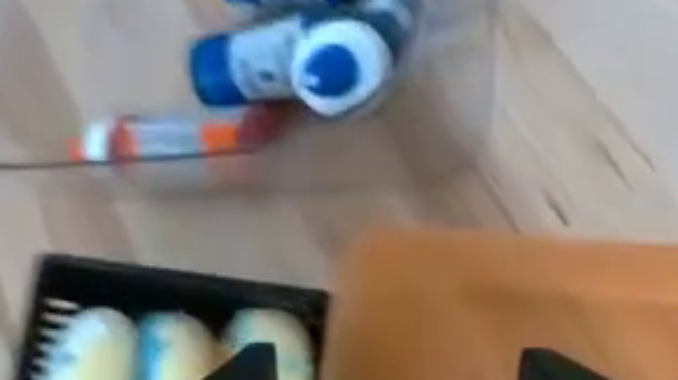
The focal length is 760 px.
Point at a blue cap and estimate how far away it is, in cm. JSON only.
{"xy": [217, 89], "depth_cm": 33.9}
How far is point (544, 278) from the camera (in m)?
0.287
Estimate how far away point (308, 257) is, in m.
0.343
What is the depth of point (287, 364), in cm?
26.4
